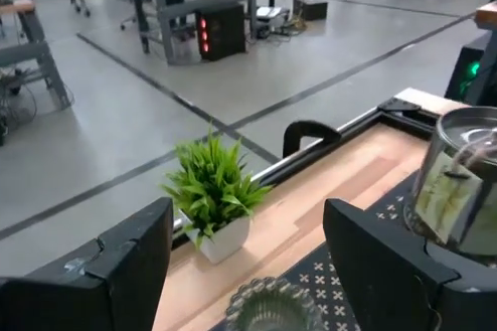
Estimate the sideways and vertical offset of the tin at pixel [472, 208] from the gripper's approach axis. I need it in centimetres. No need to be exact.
Move 15 centimetres right and 4 centimetres down.
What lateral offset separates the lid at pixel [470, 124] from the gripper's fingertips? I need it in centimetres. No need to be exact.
Probably 17 centimetres right.
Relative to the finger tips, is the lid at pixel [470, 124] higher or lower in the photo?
The lid at pixel [470, 124] is higher in the photo.
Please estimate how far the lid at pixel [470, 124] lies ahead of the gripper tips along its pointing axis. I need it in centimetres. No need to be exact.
Close to 13 centimetres.
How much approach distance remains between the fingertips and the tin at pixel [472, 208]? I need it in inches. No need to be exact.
The tin at pixel [472, 208]: 4 inches.
